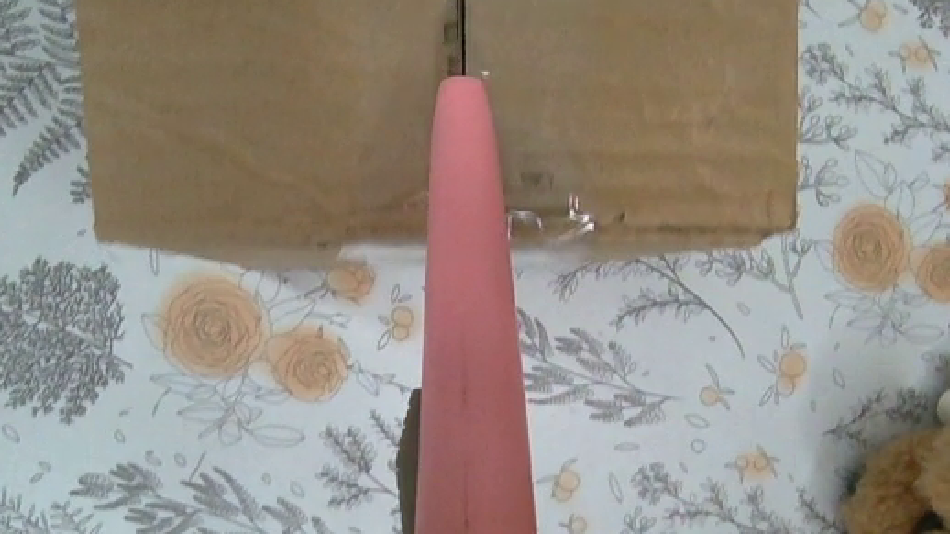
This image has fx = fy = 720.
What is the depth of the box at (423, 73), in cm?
13.7
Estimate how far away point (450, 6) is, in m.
0.131
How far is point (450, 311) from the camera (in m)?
0.090
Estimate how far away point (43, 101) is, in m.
0.272
